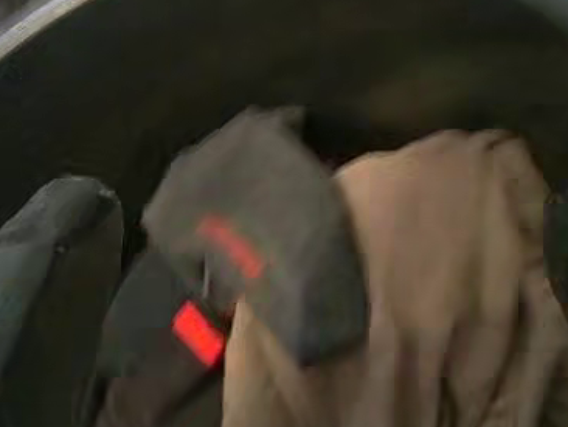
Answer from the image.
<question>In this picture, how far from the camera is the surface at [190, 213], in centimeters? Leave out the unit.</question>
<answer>30.3</answer>
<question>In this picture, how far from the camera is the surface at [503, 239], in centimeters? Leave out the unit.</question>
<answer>25.1</answer>
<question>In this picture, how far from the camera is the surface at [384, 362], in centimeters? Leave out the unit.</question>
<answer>25.2</answer>
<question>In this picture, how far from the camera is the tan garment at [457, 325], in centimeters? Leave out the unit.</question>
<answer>25.0</answer>
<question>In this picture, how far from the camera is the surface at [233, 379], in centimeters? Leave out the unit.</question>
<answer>28.0</answer>
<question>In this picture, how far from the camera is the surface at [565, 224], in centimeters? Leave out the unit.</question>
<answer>9.5</answer>
